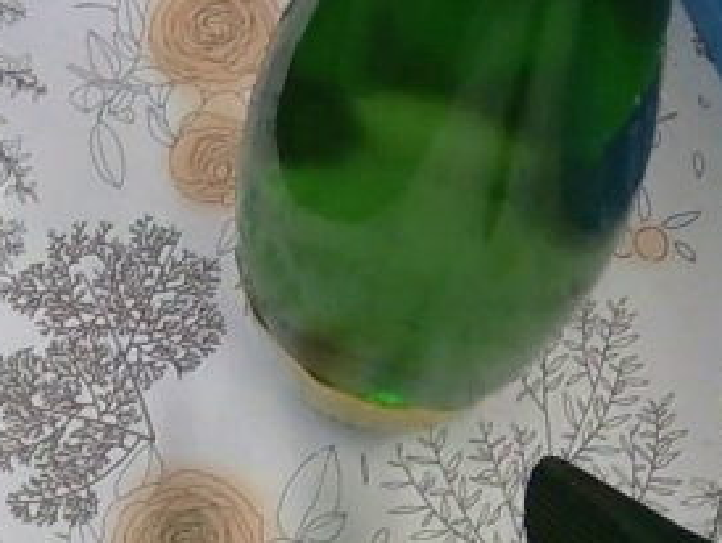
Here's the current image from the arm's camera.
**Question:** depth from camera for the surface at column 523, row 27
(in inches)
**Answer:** 5.0 inches.

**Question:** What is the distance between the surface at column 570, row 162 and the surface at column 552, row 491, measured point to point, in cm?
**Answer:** 4.4 centimetres.

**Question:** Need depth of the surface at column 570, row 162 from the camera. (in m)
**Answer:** 0.145 metres.

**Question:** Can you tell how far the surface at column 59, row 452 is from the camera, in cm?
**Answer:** 25.4 centimetres.

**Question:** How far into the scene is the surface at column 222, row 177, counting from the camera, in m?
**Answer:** 0.284 metres.

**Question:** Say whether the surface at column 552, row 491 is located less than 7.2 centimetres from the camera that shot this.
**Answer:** No.

